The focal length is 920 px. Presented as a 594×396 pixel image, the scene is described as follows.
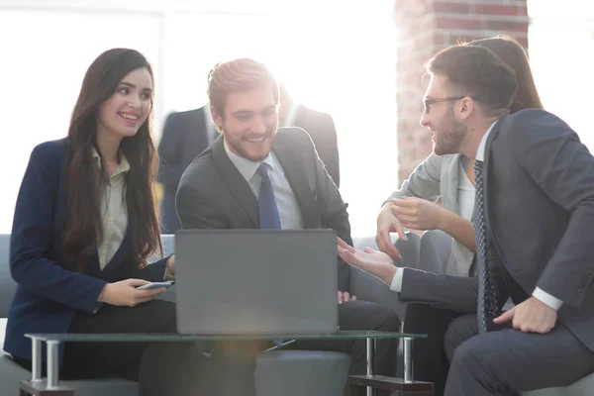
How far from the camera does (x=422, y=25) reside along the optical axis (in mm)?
4836

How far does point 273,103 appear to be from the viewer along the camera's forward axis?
289cm

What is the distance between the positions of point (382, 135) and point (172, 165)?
2492 mm

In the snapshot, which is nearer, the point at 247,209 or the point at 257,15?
the point at 247,209

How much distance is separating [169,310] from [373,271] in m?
0.57

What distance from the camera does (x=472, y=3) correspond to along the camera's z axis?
481 cm

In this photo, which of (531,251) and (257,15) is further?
(257,15)

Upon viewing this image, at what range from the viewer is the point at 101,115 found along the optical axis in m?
2.77

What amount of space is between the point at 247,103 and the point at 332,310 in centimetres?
101

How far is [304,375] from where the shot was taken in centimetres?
274

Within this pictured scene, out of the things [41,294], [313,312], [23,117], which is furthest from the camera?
[23,117]

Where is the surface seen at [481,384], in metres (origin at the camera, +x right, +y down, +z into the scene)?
(0.43, 0.43, 2.15)

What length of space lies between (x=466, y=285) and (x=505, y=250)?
1.11 ft

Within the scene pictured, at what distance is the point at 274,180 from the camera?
3.00 meters

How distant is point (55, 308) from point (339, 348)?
860 mm

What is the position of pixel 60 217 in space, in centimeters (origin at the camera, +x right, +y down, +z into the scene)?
(-67, 5, 261)

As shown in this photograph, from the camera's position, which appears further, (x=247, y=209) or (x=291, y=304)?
(x=247, y=209)

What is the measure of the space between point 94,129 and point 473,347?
132cm

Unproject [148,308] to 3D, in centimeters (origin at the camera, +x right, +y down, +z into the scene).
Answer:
(-41, 31, 256)

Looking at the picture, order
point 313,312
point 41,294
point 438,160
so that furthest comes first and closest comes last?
point 438,160 → point 41,294 → point 313,312

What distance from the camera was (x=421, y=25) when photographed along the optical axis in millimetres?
4848

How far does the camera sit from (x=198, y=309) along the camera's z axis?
203cm

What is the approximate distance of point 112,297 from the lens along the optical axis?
249 centimetres
